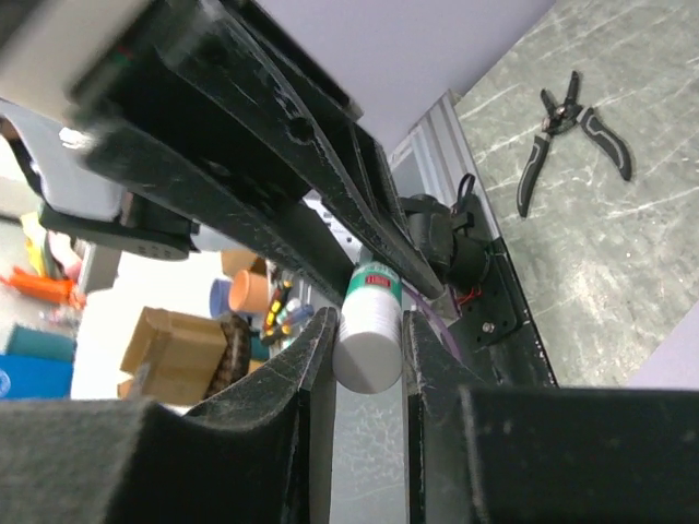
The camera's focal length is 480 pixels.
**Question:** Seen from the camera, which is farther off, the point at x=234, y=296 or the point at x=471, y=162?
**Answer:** The point at x=234, y=296

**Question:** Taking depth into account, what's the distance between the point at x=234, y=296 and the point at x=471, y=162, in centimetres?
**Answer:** 240.2cm

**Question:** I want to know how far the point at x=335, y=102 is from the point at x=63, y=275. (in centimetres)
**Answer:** 310.2cm

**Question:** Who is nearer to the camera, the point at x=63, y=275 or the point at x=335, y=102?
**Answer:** The point at x=335, y=102

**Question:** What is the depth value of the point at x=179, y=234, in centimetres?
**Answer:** 47.3cm

